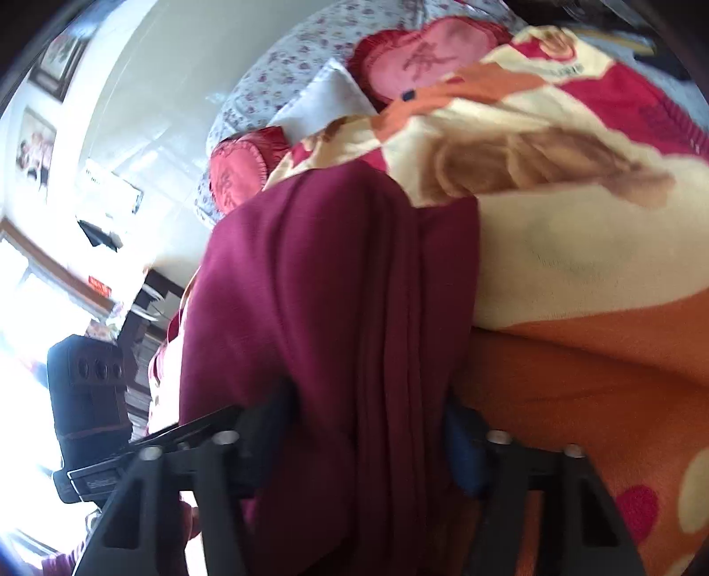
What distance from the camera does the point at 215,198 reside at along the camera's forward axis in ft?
2.627

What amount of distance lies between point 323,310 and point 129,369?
5.804ft

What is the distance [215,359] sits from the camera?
112 mm

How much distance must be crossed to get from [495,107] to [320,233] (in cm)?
26.0

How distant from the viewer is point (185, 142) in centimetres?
92.3

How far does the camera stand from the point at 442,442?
0.093 metres

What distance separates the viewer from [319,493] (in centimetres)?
8.7

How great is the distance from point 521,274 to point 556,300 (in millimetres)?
21

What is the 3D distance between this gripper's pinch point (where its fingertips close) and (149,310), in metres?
1.895

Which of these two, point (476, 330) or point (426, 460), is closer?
point (426, 460)

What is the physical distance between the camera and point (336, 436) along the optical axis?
93 mm

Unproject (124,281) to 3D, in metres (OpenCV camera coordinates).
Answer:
(-1.862, -0.265, 1.600)

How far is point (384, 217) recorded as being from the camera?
0.386ft

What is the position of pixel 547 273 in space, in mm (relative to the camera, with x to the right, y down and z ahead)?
(89, -19, 104)

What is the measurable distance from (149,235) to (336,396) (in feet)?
6.133

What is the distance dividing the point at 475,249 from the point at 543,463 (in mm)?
93

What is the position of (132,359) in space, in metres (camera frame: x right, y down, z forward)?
(-1.370, 0.276, 1.247)

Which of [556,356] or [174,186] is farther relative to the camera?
[174,186]

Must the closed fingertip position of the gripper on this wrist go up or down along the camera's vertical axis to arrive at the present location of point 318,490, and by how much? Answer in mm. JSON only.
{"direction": "down", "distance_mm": 31}

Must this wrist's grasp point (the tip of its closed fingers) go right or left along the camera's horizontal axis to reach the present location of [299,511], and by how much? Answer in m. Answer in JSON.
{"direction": "left", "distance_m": 0.023}

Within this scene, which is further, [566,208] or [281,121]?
[281,121]

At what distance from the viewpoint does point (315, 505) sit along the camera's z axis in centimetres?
8.5

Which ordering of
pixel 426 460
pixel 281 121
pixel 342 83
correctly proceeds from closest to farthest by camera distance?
pixel 426 460 → pixel 342 83 → pixel 281 121

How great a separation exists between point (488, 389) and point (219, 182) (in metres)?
0.866

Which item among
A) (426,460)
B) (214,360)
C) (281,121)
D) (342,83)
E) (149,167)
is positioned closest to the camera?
(426,460)

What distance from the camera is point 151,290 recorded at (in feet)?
4.809

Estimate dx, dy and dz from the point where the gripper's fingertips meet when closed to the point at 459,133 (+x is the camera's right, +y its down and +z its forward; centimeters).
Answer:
(10.1, -21.5, 8.3)
